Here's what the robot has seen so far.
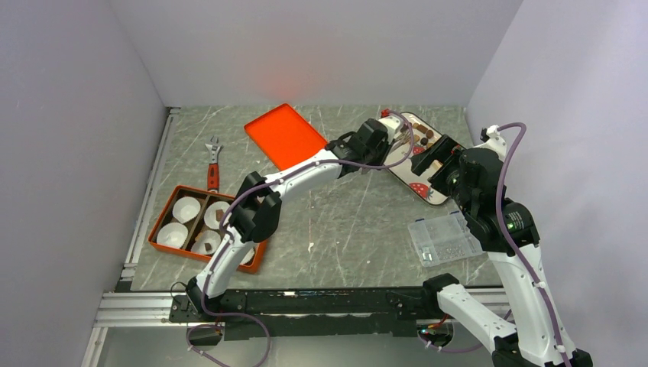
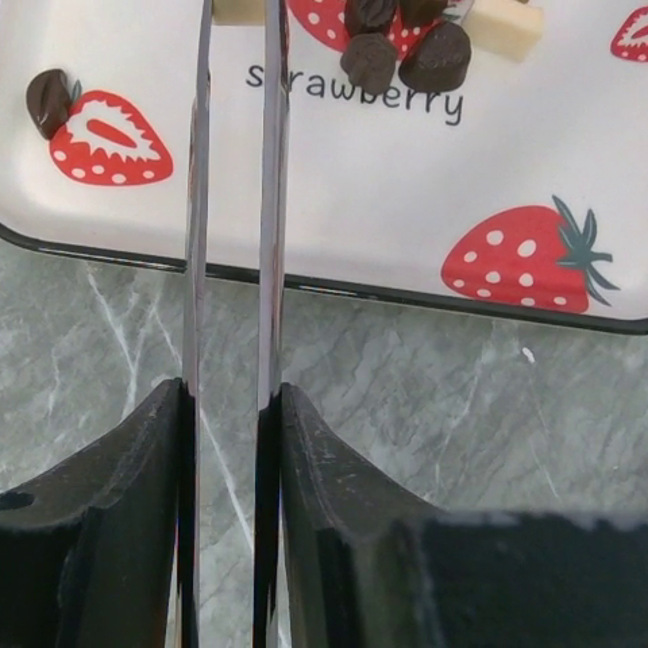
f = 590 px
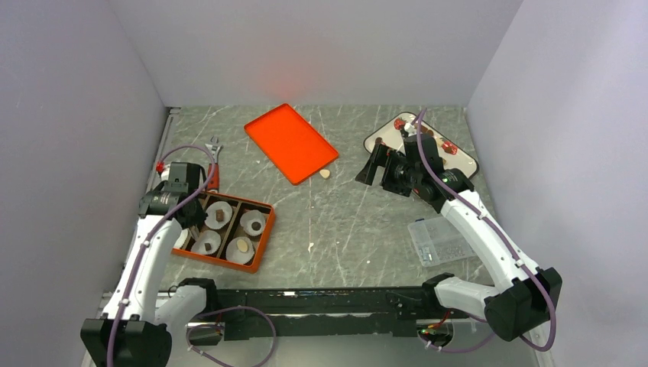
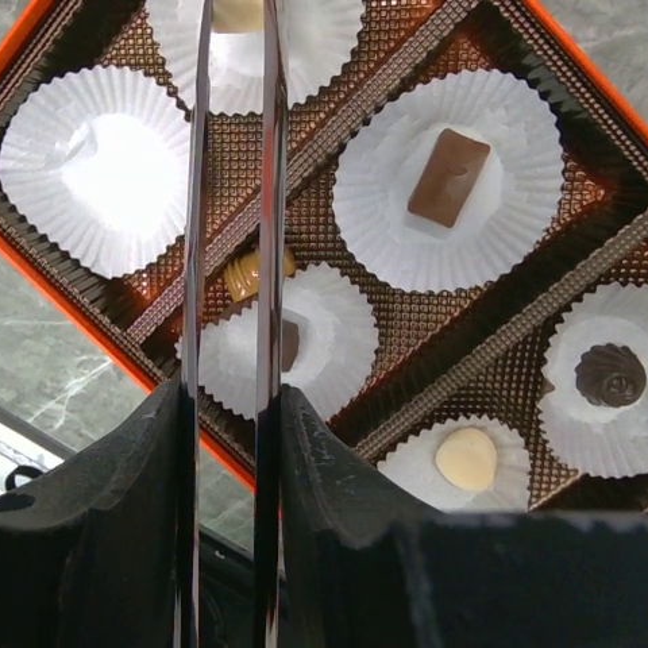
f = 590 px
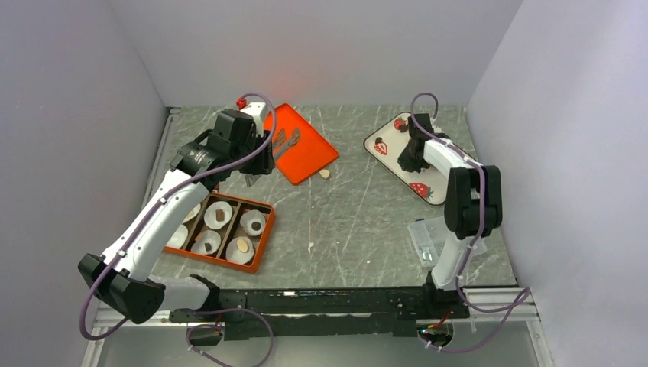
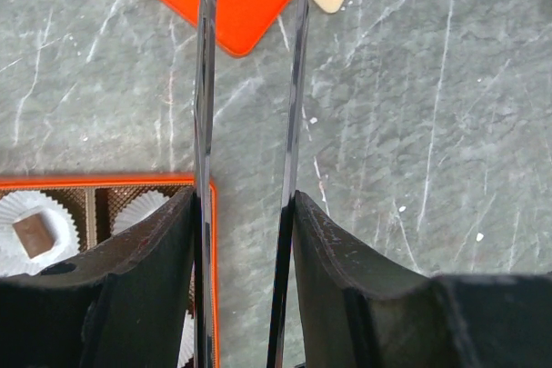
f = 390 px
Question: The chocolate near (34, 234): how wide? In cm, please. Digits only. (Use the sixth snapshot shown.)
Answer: 2.6

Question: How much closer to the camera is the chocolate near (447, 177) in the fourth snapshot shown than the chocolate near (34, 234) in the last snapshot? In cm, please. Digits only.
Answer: 11.3

